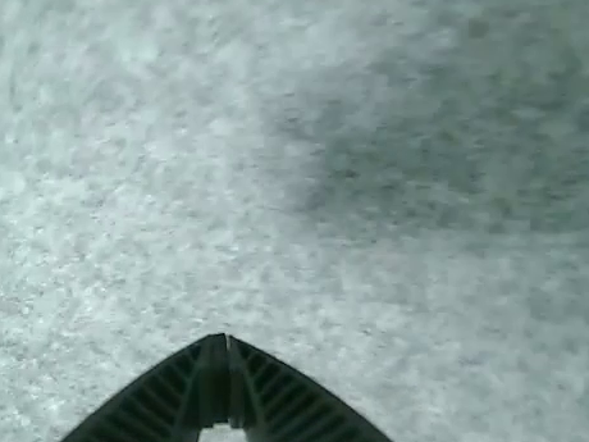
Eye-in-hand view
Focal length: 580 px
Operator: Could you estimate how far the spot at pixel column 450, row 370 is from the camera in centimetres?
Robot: approximately 17.9 centimetres
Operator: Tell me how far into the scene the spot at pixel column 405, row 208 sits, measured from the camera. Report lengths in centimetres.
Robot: approximately 16.5 centimetres
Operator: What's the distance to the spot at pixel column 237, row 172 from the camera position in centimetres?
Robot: approximately 16.1 centimetres
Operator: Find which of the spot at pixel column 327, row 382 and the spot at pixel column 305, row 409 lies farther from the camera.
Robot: the spot at pixel column 327, row 382
